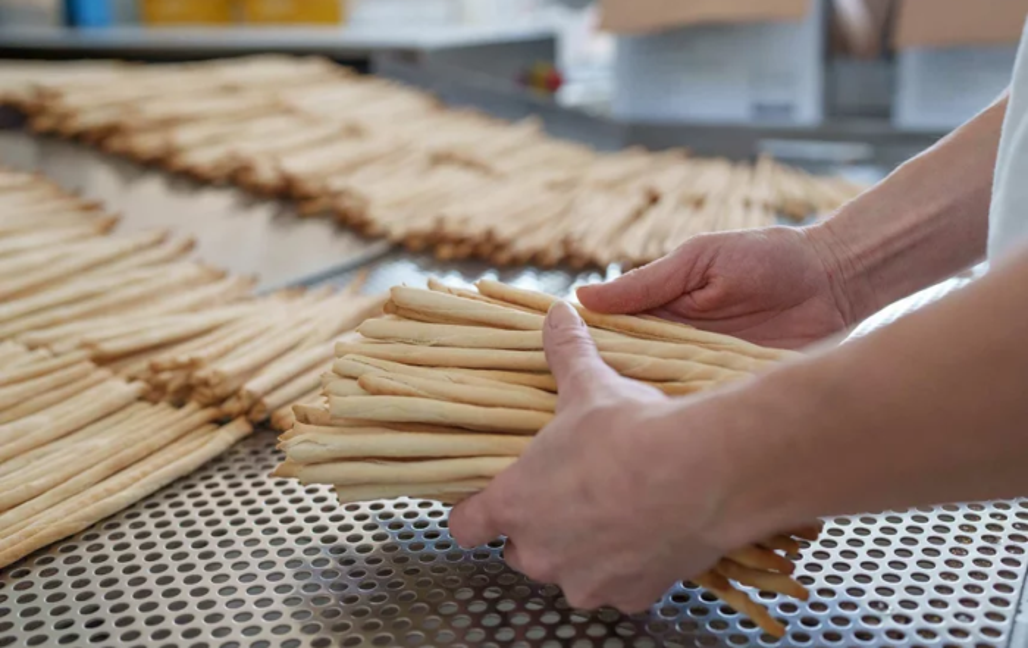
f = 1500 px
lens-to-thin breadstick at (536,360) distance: 23.0 in.
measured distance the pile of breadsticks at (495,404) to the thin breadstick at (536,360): 1.0 in.
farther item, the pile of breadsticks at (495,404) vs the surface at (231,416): The surface at (231,416).
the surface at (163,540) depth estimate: 24.3 in.
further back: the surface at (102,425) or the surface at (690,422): The surface at (102,425).
